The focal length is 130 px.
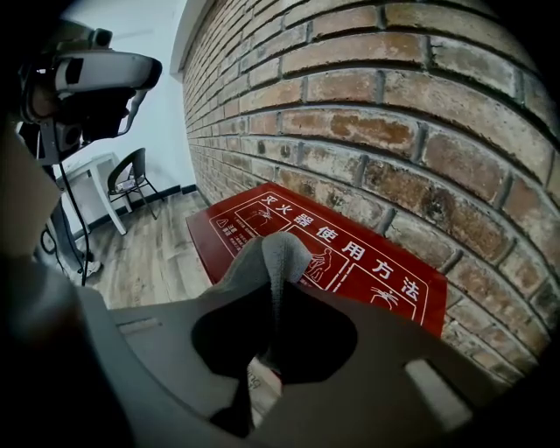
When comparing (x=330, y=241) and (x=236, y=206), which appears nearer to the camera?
(x=330, y=241)

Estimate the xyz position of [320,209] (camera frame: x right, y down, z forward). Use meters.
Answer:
(0.063, -0.016, 0.203)

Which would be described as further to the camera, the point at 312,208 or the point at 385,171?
the point at 312,208

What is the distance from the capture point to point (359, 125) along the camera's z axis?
13.9 cm

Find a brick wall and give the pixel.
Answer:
(393, 105)

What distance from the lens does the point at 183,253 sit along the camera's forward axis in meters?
0.747

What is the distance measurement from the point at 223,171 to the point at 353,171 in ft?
1.893

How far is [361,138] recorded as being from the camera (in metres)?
0.145

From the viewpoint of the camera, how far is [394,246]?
140 mm

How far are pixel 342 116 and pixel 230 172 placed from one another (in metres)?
0.479

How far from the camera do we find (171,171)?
129.2 centimetres

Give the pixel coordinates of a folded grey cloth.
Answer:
(273, 248)

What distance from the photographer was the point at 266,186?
27.0cm

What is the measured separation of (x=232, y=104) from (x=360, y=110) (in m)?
0.398

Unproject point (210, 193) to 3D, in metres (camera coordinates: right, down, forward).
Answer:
(-0.583, -0.213, 0.996)

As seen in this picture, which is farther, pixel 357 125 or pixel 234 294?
pixel 357 125

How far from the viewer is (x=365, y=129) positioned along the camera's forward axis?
0.136 meters

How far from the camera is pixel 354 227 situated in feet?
0.557

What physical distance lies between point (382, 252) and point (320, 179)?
0.152 metres
